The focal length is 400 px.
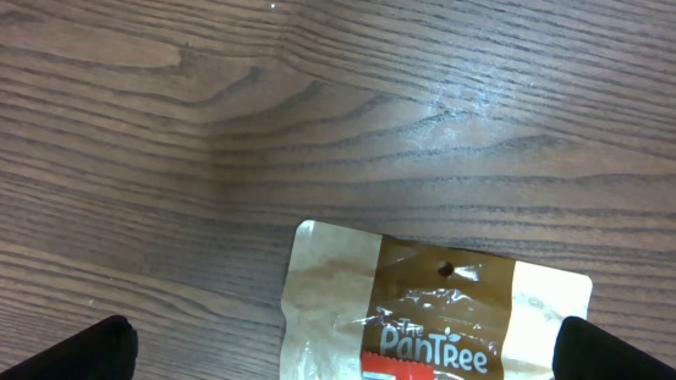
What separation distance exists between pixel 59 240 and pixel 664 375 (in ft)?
0.834

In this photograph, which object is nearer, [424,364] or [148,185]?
[424,364]

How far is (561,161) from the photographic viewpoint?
19.2cm

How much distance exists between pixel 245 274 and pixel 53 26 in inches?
6.05

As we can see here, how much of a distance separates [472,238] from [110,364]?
0.167m

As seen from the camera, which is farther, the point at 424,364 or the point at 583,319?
the point at 583,319

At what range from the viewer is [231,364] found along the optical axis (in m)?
0.223

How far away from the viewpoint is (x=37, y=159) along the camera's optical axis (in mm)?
205

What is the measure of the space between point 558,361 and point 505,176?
124mm

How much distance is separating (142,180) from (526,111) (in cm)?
19.4

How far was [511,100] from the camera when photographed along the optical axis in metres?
0.188

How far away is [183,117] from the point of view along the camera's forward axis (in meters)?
0.197

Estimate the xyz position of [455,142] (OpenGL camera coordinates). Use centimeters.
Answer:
(5.7, 2.3, -19.3)

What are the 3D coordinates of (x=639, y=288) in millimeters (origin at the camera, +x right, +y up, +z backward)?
(157, -51, -202)

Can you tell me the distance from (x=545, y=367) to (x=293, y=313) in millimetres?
133

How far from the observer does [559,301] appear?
0.658ft

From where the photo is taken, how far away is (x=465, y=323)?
0.192 meters

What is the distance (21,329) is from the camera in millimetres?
226

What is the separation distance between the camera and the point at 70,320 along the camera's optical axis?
22.3cm

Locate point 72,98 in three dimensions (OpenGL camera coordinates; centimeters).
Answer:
(-13.3, 4.6, -19.8)
